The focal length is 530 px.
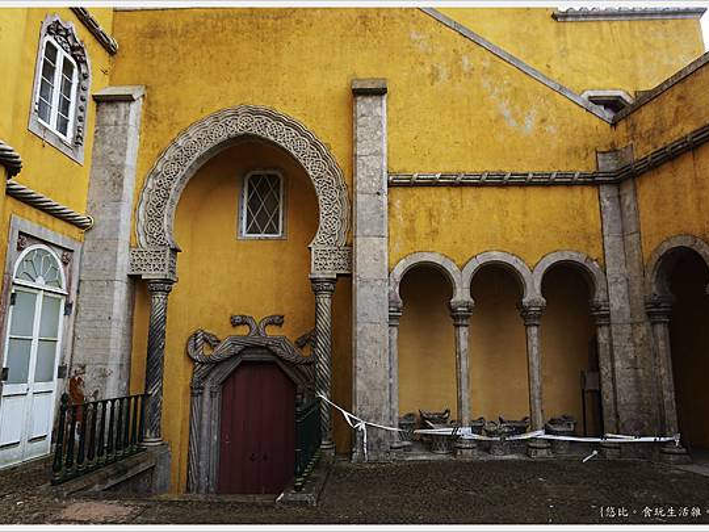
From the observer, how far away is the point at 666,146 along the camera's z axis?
22.5 feet

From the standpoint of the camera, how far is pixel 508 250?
24.7 ft

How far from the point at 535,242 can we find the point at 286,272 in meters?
3.81

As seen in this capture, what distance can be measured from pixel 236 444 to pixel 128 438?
6.03ft

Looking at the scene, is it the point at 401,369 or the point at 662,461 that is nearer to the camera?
the point at 662,461

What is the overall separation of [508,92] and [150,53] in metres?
5.61

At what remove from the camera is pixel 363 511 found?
15.4ft

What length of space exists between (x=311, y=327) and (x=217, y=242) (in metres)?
2.13

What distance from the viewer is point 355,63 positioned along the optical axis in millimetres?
8219

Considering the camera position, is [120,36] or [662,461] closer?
[662,461]

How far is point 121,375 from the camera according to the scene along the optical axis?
24.6 feet

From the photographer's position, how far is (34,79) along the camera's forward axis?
6640mm

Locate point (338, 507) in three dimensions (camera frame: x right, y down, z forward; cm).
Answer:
(-15, 218, 482)

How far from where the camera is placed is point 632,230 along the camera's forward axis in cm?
742

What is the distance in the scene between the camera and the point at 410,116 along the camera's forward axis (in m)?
8.00

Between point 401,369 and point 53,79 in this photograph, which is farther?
point 401,369

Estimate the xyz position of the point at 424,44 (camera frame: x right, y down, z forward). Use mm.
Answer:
(1080, -3417, 8232)

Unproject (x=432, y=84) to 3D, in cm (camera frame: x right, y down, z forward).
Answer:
(118, -273, 807)

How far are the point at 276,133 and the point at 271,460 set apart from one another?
4941 mm

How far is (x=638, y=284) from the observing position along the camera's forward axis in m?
7.25

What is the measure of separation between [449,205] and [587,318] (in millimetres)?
3065
